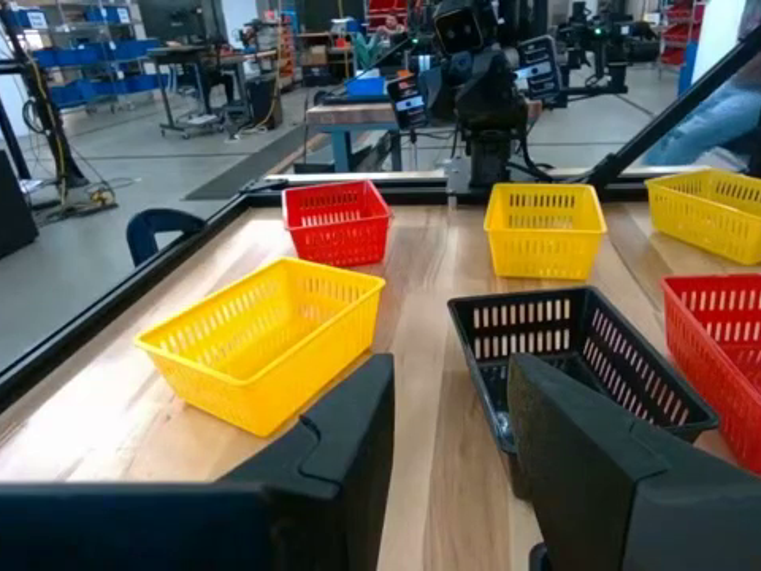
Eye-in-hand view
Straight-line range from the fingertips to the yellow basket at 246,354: thirty-five centimetres.
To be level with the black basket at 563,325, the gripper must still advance twenty-seven centimetres.
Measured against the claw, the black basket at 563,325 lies right.
